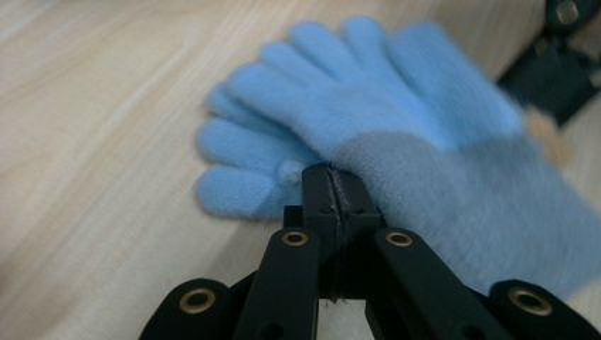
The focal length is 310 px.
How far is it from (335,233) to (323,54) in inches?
3.08

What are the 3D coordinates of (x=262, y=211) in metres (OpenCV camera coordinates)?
(-0.012, 0.014, 0.101)

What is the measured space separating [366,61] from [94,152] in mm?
111

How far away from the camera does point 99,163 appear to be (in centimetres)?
11.6

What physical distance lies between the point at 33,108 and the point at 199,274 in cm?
9.4

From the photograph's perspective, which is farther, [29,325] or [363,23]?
[363,23]

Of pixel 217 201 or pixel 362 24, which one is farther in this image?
pixel 362 24

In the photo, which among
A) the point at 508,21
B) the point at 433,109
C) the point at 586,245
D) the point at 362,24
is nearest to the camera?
the point at 586,245

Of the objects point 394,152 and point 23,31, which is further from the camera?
point 23,31

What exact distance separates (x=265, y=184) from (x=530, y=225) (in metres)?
0.076

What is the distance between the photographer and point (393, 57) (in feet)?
0.378

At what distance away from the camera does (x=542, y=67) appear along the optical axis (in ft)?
0.326

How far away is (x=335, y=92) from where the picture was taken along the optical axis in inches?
4.10

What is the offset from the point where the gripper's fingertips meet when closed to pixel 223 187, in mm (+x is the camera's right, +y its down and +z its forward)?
(-38, -1, 0)

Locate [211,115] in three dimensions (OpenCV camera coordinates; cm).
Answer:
(-3.6, -2.2, 12.5)

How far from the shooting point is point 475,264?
8.0 centimetres

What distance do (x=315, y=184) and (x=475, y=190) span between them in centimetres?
4.6

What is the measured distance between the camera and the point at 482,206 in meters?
0.086

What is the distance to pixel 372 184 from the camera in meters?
0.087

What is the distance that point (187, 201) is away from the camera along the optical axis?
0.115 meters

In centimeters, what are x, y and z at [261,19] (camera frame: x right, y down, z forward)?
(-2.0, -7.6, 15.3)

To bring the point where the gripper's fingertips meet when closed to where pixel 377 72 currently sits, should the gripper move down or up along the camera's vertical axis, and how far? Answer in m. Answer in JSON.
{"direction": "up", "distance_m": 0.044}

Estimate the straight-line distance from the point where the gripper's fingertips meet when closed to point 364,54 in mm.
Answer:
57

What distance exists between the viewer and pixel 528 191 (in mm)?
85

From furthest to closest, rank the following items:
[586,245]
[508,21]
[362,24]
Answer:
1. [508,21]
2. [362,24]
3. [586,245]

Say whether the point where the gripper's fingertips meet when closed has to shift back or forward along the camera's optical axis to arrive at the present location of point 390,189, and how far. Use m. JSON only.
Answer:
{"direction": "back", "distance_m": 0.028}

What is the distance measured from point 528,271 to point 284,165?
0.242ft
